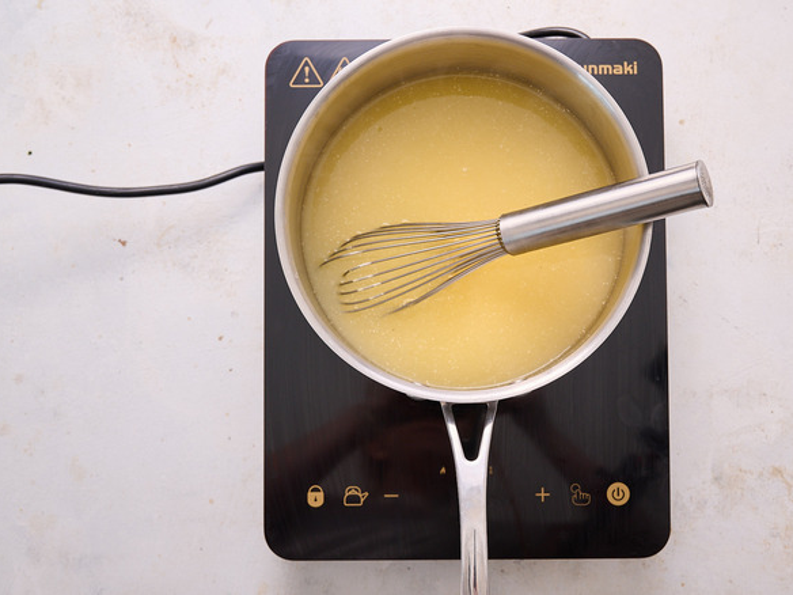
1. Tell me how far into the scene the whisk handle seen at (609, 208) sits, measured from the camera.
Options: 97.9 cm | 209.6 cm | 45.8 cm | 21.4 cm
45.8 cm
2. closest to cam between the whisk seen at (512, 232) and the point at (53, 46)?
Options: the point at (53, 46) | the whisk seen at (512, 232)
the whisk seen at (512, 232)
3. Would you say the whisk wires seen at (412, 261) lies more than 20 cm from where the camera is?
Options: Yes | No
Yes
